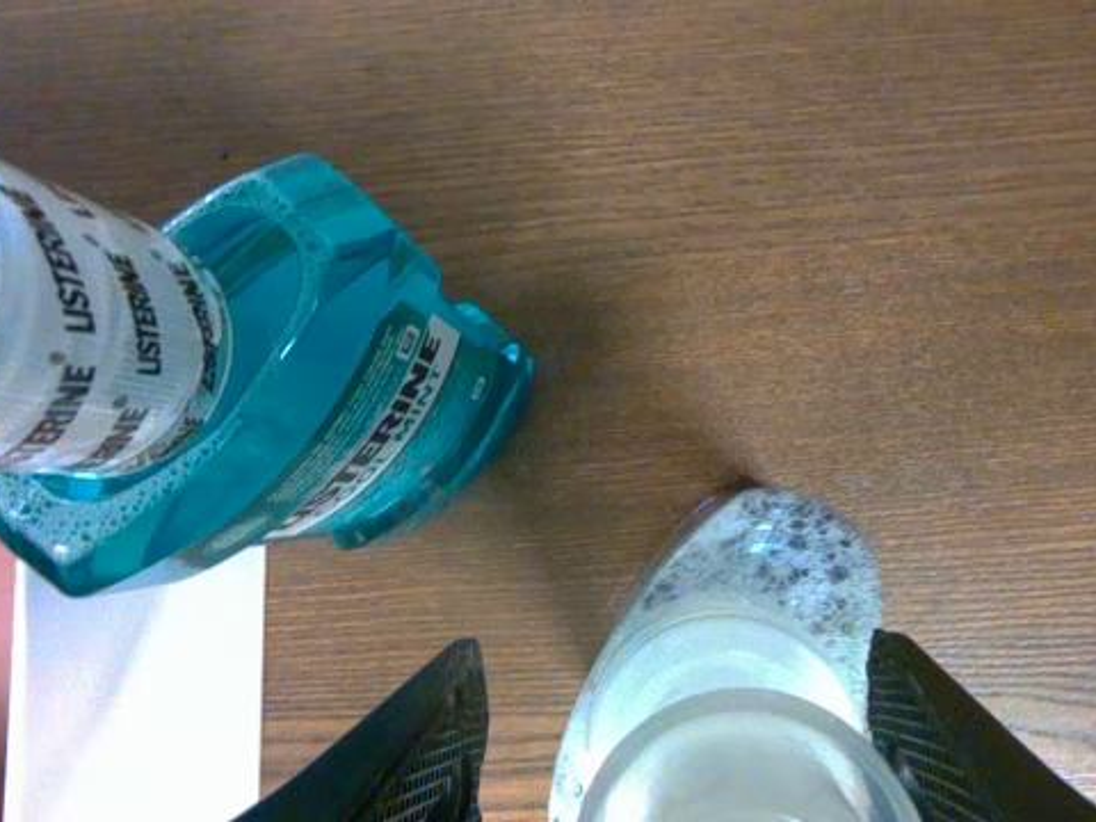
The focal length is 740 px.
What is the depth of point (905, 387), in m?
0.240
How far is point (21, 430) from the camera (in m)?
0.072
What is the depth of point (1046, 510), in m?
0.236
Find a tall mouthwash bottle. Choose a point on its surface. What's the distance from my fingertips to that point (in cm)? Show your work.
Where the fingertips would meet: at (653, 680), depth ≈ 9.5 cm
Tall mouthwash bottle: at (222, 389), depth ≈ 9.7 cm
Ahead = object depth - fingertip depth = 9.7 - 9.5 = 0.2 cm
Right of the fingertips ≈ -5.7 cm
Down from the fingertips ≈ -3.7 cm
Straight-line distance = √(ahead² + right² + down²) = √(0.2² + (-5.7)² + (-3.7)²) = 6.8 cm
